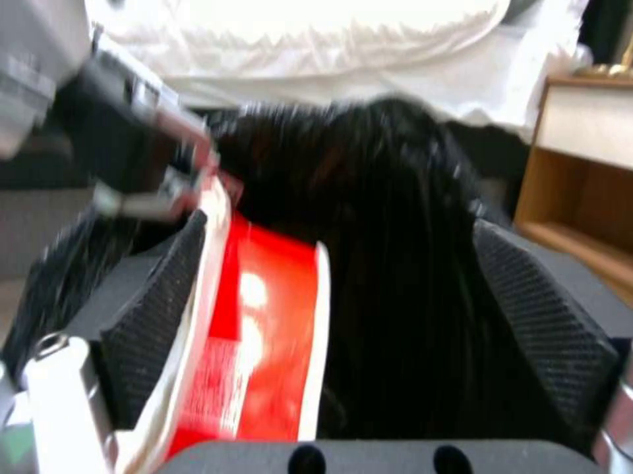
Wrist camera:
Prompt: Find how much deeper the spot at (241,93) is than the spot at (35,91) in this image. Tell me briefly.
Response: Relative to the spot at (35,91), the spot at (241,93) is further back by 0.475 m.

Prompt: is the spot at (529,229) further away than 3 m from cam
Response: Nope.

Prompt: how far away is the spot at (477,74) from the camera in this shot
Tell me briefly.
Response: From where the picture was taken, the spot at (477,74) is about 0.875 m away.

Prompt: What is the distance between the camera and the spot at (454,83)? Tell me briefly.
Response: From the viewpoint of this photo, the spot at (454,83) is 0.848 m away.

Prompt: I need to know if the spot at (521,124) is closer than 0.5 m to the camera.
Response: Nope.

